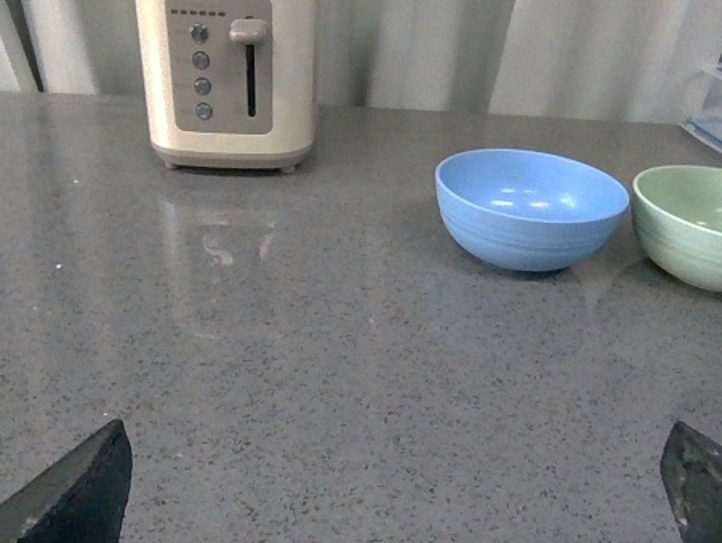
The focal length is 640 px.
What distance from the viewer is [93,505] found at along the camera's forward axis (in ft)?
0.268

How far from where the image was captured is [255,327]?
1.250 feet

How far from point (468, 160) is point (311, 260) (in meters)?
0.146

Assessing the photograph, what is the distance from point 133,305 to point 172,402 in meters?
0.103

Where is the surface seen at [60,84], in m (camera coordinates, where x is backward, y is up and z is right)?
(-0.805, 0.238, -0.382)

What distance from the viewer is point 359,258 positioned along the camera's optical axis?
465 millimetres

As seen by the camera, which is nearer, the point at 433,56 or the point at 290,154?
the point at 290,154

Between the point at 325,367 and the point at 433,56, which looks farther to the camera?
the point at 433,56

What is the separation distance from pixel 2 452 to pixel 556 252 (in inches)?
13.13

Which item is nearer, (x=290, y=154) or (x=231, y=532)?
(x=231, y=532)

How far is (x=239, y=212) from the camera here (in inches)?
20.74

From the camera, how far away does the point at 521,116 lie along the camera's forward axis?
832mm

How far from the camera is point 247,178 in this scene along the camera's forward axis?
59.3 centimetres

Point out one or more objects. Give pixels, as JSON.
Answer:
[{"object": "green bowl", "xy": [716, 229]}, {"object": "blue bowl", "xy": [532, 209]}]

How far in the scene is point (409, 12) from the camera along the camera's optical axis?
0.760 m

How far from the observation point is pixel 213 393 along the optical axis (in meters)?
0.325

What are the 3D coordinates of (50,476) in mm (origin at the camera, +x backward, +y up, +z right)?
(-80, -27, -41)

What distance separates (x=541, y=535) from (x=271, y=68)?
0.412 metres
